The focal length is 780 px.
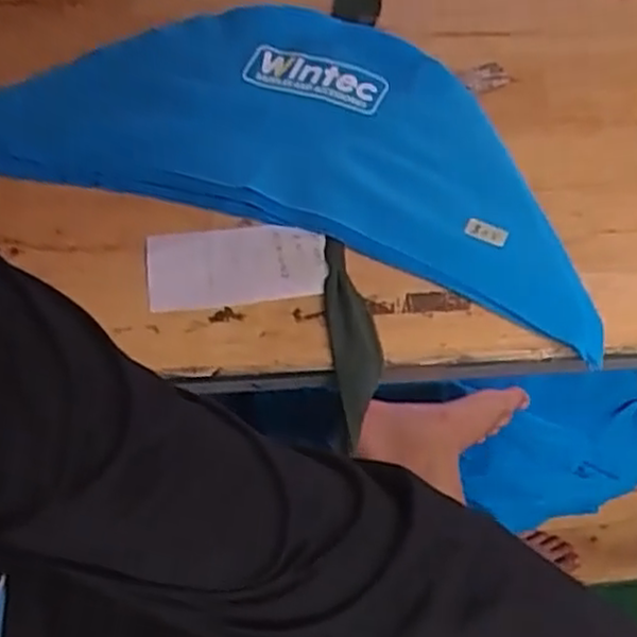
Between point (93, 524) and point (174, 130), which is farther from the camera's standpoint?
point (174, 130)

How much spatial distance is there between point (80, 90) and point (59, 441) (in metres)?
0.542

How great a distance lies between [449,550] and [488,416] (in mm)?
511

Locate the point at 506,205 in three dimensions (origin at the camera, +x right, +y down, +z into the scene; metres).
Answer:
(0.153, -0.091, 0.635)

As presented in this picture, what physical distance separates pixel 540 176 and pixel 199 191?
0.287 m

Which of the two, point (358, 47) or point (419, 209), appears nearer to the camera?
point (419, 209)

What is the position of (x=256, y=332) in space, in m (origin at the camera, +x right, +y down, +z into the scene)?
(-0.046, 0.012, 0.599)

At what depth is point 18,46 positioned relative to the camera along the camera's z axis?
2.568 feet

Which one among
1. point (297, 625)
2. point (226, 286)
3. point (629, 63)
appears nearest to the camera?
point (297, 625)

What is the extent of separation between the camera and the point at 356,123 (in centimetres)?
69.2

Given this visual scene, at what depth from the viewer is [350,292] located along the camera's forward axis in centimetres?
60.7

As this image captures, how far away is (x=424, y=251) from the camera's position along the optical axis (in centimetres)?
62.1

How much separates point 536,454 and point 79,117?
0.637 metres

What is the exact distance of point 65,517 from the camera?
257mm

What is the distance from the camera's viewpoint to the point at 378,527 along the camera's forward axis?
29.8cm

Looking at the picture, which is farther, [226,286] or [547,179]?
[547,179]

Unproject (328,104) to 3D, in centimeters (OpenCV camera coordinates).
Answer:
(1.0, -18.7, 71.2)

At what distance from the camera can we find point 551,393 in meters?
0.952

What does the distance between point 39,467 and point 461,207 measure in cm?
45.8

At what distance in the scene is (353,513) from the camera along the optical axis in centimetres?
29.7

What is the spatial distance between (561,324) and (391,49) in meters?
0.305

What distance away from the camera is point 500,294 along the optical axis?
0.605 metres

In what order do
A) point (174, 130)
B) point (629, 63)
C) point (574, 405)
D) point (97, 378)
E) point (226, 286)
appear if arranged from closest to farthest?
point (97, 378)
point (226, 286)
point (174, 130)
point (629, 63)
point (574, 405)
